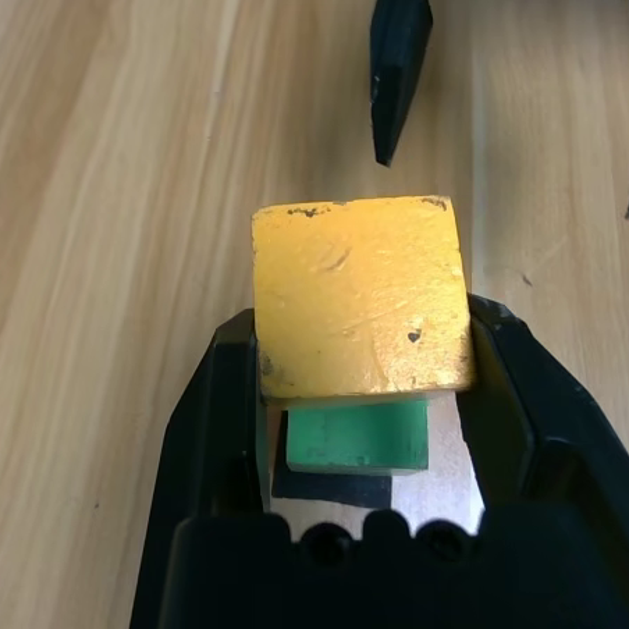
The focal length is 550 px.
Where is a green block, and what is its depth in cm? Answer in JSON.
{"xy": [368, 440], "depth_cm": 16.6}
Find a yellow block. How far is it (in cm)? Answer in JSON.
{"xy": [361, 301], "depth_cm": 11.0}
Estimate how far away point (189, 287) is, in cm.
25.8
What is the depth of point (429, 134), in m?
0.282
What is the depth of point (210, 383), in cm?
9.7
